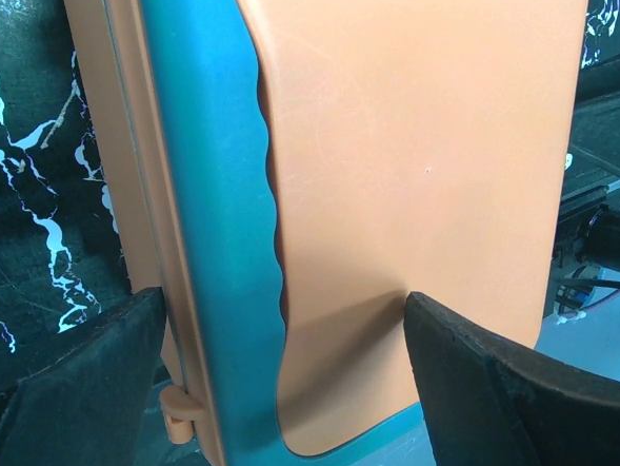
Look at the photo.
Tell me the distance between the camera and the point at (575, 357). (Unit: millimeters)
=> 585
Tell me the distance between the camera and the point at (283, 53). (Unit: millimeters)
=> 104
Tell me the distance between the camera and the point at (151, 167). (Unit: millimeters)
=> 108
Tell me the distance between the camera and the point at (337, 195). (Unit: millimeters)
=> 123
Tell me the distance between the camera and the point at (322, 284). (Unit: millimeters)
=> 128
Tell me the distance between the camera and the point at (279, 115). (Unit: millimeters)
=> 107
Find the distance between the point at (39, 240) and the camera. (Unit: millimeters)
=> 226
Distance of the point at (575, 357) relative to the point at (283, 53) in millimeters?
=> 624
